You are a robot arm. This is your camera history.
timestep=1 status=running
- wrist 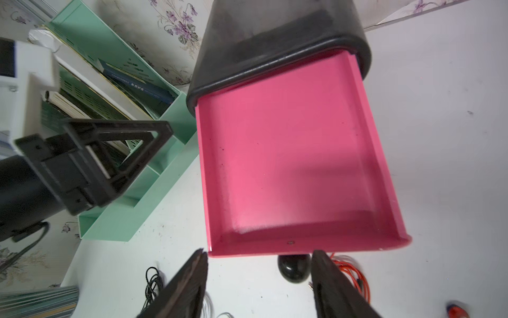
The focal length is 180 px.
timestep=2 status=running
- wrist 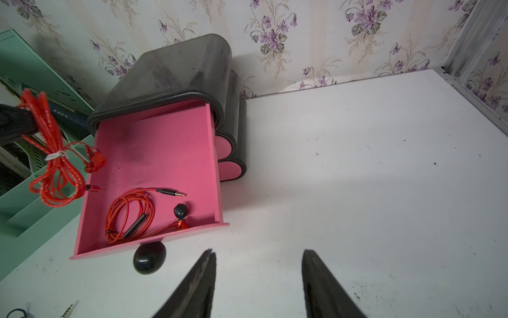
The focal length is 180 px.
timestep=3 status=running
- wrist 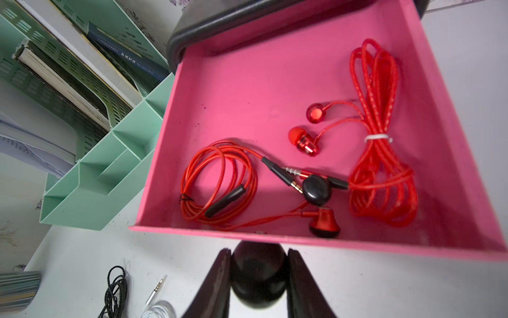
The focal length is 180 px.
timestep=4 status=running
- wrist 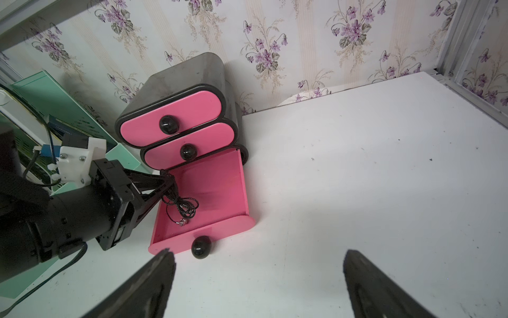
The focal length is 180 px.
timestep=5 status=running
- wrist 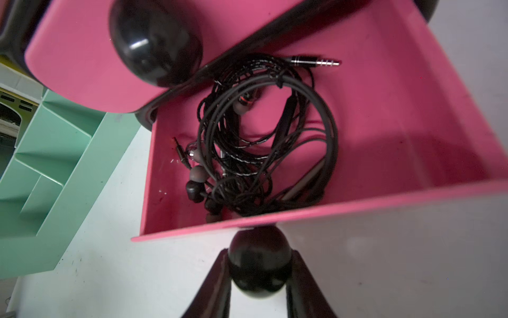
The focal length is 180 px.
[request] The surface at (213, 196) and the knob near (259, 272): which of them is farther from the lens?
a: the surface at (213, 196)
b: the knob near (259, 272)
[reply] a
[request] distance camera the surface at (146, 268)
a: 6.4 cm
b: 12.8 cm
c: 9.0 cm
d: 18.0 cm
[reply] d
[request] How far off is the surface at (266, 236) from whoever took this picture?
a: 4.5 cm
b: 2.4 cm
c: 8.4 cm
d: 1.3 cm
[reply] c
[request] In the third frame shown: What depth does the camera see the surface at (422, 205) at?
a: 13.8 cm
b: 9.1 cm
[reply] b
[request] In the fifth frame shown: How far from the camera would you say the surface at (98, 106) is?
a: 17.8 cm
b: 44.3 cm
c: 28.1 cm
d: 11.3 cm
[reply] d
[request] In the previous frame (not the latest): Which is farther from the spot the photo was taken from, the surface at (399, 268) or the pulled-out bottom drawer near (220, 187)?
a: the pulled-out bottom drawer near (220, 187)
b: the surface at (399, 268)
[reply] a
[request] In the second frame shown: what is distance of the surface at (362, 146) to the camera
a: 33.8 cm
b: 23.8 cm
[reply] a
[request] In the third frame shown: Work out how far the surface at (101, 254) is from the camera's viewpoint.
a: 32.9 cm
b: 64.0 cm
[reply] a
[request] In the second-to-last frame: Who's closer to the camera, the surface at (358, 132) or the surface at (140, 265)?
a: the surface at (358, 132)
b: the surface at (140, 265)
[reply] b
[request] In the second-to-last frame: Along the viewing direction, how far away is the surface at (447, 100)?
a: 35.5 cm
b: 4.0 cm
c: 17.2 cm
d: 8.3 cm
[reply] a
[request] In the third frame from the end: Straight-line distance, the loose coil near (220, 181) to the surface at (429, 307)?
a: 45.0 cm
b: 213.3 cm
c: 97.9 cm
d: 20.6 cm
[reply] d
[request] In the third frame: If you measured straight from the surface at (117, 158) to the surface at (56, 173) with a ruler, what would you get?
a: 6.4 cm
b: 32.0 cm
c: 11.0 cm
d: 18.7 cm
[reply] c
